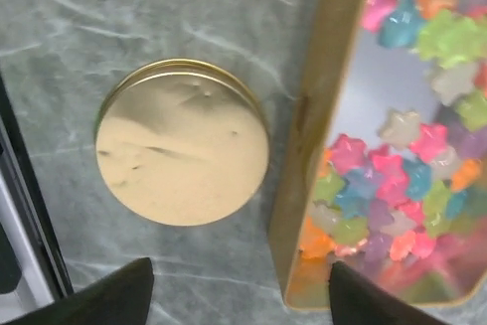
Side to side, the width of the gold lid is about 0.079m.
